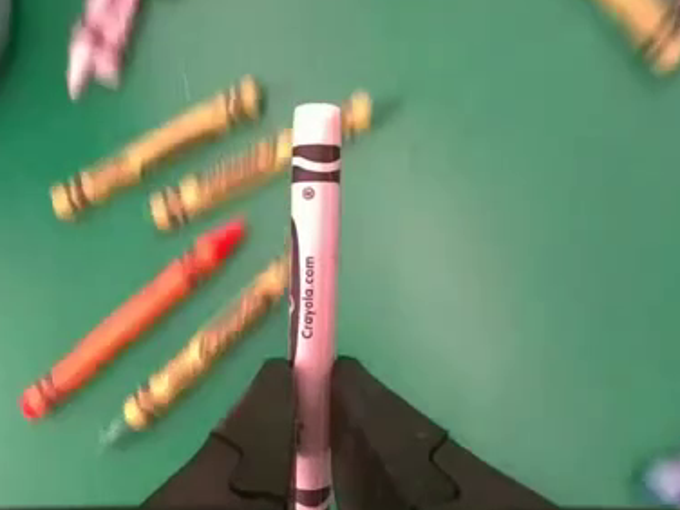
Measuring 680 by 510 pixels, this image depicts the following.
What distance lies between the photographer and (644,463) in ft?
0.58

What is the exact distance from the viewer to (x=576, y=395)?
181 millimetres

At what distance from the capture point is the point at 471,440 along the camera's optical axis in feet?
0.58

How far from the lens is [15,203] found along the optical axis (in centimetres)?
19.3

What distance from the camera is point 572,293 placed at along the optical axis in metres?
0.19

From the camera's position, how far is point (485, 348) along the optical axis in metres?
0.18

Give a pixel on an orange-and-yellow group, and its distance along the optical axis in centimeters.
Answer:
(167, 299), 18.3 centimeters

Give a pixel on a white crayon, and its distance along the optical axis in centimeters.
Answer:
(310, 299), 10.0 centimeters

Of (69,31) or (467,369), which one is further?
(69,31)

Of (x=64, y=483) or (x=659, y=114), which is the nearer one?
(x=64, y=483)

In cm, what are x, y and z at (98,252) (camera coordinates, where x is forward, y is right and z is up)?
(18.9, -8.2, 0.1)

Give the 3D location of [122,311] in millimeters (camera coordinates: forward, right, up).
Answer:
(184, -72, -19)

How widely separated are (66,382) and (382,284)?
106mm

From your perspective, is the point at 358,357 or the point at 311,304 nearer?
the point at 311,304

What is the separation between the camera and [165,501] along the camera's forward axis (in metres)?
0.06

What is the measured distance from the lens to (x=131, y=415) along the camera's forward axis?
177 mm

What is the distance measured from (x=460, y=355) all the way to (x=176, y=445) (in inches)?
3.64

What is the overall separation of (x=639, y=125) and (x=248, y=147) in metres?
0.12

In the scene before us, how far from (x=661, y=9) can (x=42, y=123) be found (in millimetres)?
207
